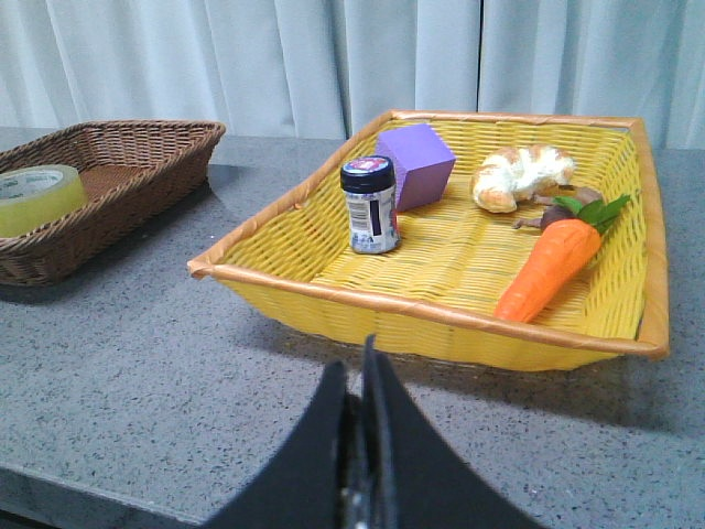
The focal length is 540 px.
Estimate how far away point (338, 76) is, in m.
0.804
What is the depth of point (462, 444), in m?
0.310
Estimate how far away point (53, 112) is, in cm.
100.8
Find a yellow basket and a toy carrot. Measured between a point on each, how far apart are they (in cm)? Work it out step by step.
Yellow basket: at (593, 314), depth ≈ 37.6 cm
Toy carrot: at (566, 245), depth ≈ 39.7 cm
Difference across the image ≈ 4.9 cm
Depth difference = 39.7 − 37.6 = 2.1 cm
Straight-line distance = √(difference across the image² + depth difference²) = √(4.9² + 2.1²) = 5.3 cm
